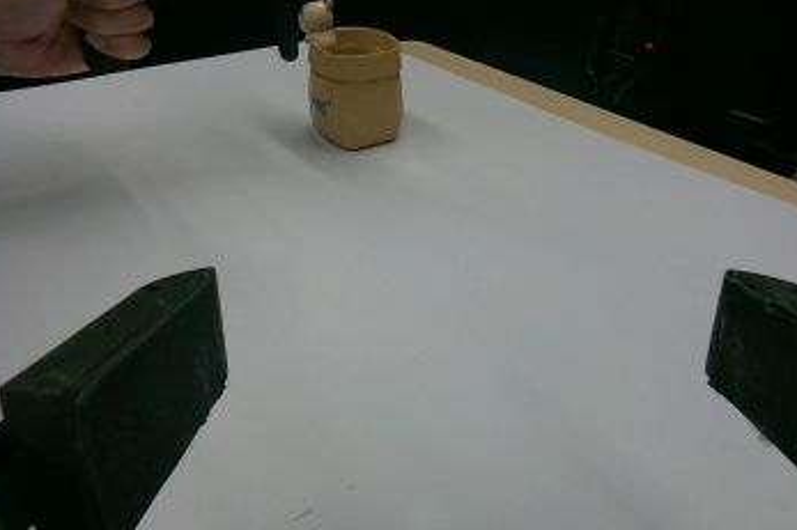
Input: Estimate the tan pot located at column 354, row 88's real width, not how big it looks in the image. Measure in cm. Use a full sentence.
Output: To grasp the tan pot located at column 354, row 88, the gripper must open about 7.2 cm.
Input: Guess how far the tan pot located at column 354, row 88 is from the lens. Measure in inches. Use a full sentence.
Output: The tan pot located at column 354, row 88 sits 14.8 in from the camera.
